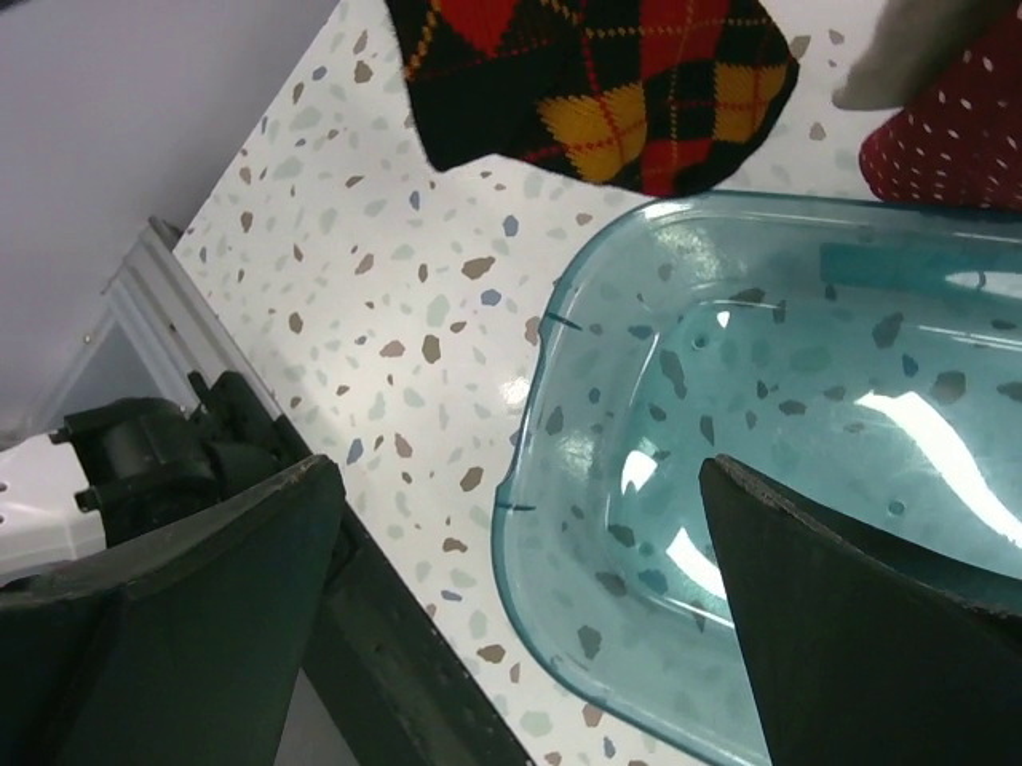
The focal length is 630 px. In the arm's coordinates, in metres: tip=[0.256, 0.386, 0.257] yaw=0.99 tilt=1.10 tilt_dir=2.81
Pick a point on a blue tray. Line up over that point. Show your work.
Blue tray: pixel (832, 343)
Going straight down, the gripper lands at: (700, 486)
Gap right in the image: about 0.074 m
Gap up in the image: about 0.076 m
Image right, in the arm's axes = (cos(yaw), sin(yaw)) = (cos(0.99), sin(0.99)) = (0.549, 0.836)
Image up, in the arm's axes = (-sin(yaw), cos(yaw)) = (-0.836, 0.549)
Move = gap right * image right + gap up * image up = 0.074 * (0.549, 0.836) + 0.076 * (-0.836, 0.549) = (-0.023, 0.104) m
Goal = tip + move = (0.256, 0.386) + (-0.023, 0.104) = (0.233, 0.490) m
Distance to move = sqrt((-0.023)^2 + 0.104^2) = 0.107 m
Lined up before moving (within 0.02 m)? 0.107 >= 0.02, so no
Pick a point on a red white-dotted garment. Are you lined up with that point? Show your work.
Red white-dotted garment: pixel (949, 150)
Going straight down, the gripper lands at: (700, 486)
Gap right in the image: about 0.109 m
Gap up in the image: about 0.102 m
Image right, in the arm's axes = (cos(yaw), sin(yaw)) = (cos(0.99), sin(0.99)) = (0.549, 0.836)
Image up, in the arm's axes = (-sin(yaw), cos(yaw)) = (-0.836, 0.549)
Move = gap right * image right + gap up * image up = 0.109 * (0.549, 0.836) + 0.102 * (-0.836, 0.549) = (-0.025, 0.147) m
Goal = tip + move = (0.256, 0.386) + (-0.025, 0.147) = (0.231, 0.533) m
Distance to move = sqrt((-0.025)^2 + 0.147^2) = 0.149 m
Lined up (within 0.02 m)? 0.149 >= 0.02, so no
